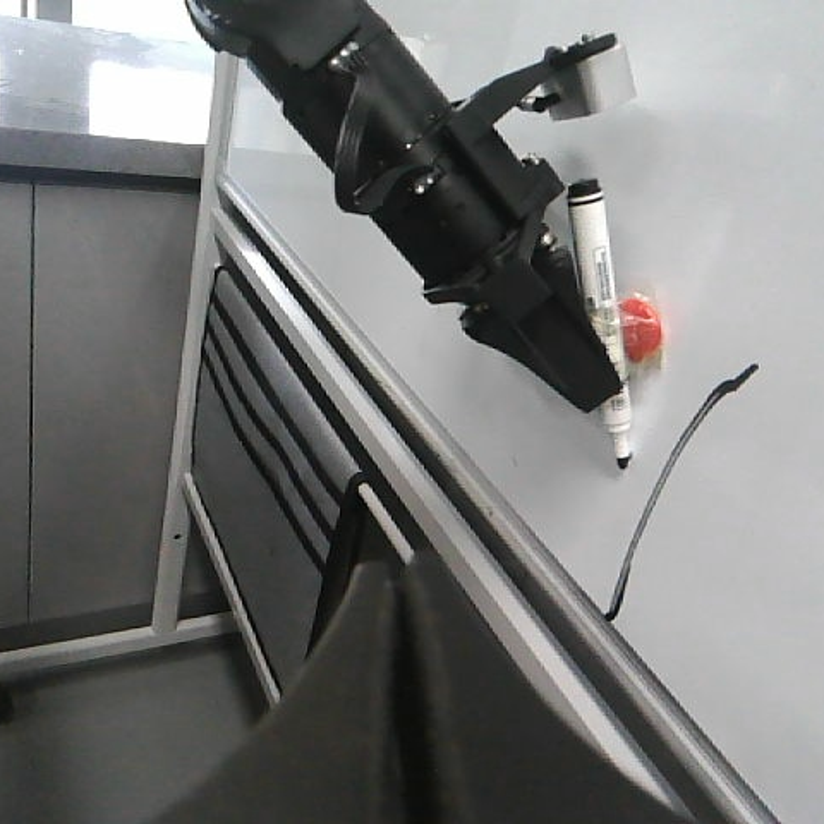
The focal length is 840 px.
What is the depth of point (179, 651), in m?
1.404
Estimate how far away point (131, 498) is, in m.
1.218
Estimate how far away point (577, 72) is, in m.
0.333
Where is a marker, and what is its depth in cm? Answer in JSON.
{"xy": [586, 196], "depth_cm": 37.5}
